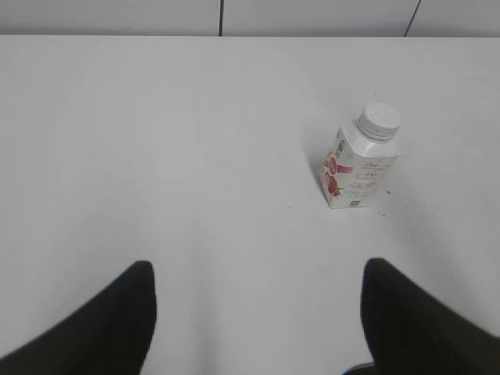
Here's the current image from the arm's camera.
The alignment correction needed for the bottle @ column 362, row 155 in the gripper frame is 0.101 m to the right and 0.037 m down.
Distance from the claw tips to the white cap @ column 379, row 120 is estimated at 0.268 m.
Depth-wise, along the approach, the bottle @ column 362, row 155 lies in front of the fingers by 0.246 m.
